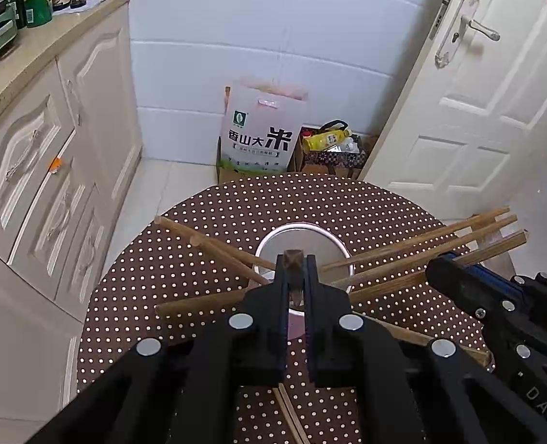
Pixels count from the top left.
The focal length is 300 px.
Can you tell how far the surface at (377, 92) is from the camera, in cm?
about 97.1 centimetres

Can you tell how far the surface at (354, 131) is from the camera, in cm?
about 112.5 centimetres

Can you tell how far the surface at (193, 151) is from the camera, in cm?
about 123.0 centimetres

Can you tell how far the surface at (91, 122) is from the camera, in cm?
about 70.7 centimetres

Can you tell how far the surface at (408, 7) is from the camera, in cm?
about 68.2 centimetres

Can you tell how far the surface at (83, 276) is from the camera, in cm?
about 78.1 centimetres

